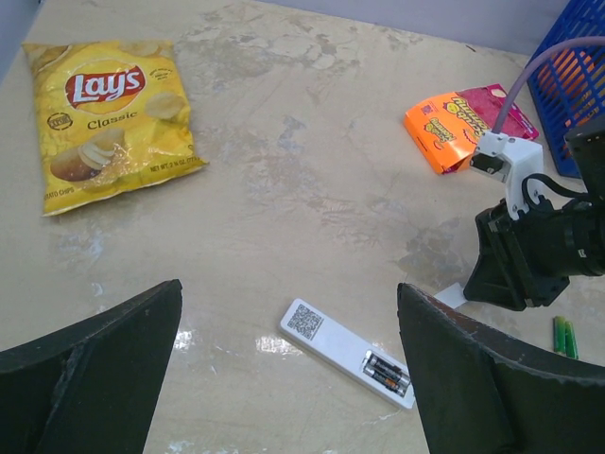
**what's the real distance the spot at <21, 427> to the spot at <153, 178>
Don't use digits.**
Thirty-six centimetres.

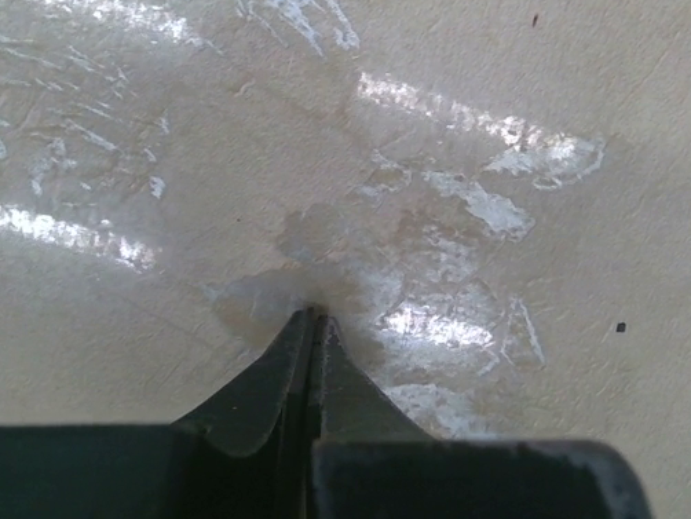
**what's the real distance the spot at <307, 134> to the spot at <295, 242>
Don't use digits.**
Three centimetres.

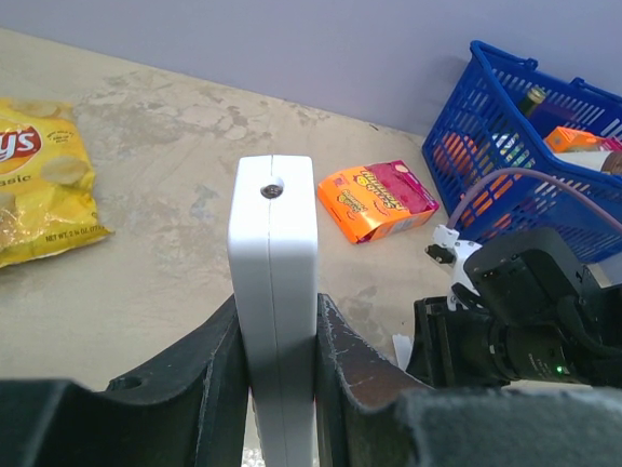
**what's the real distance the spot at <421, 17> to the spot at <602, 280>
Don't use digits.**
Fifty-eight centimetres.

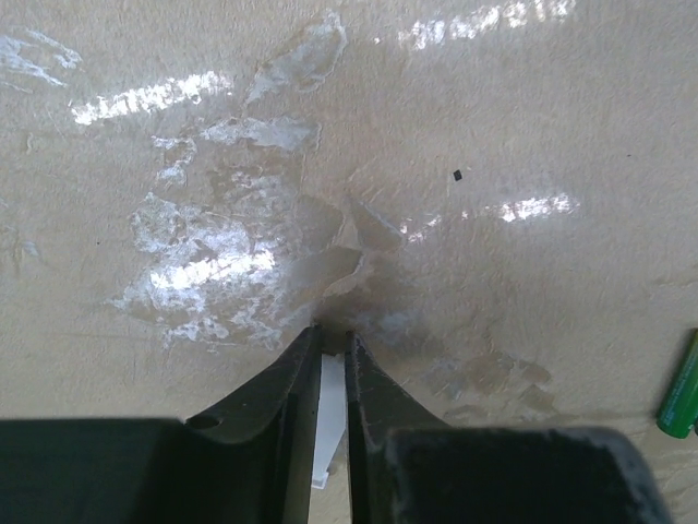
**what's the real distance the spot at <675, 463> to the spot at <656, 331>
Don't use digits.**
Seven centimetres.

